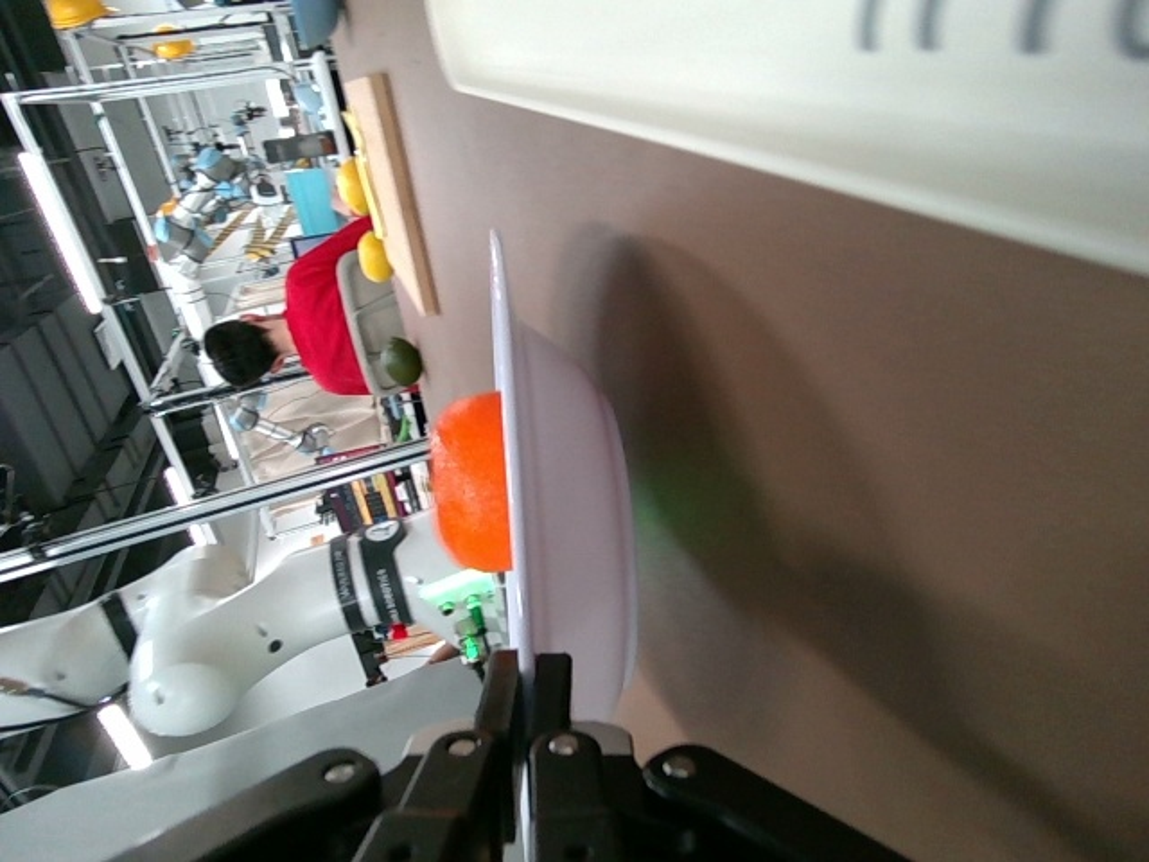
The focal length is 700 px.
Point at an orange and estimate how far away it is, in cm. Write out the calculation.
Location: (469, 474)
Edges: (463, 399), (475, 567)
Apparent size = sqrt((475 - 463)^2 + (567 - 399)^2) = 168 px
Physical size: about 5.3 cm
Distance from the camera = focal length * physical size / apparent size = 700 * 5.3 / 168 = 22.1 cm
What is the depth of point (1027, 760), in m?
0.12
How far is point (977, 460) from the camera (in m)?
0.11
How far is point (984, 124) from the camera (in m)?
0.09
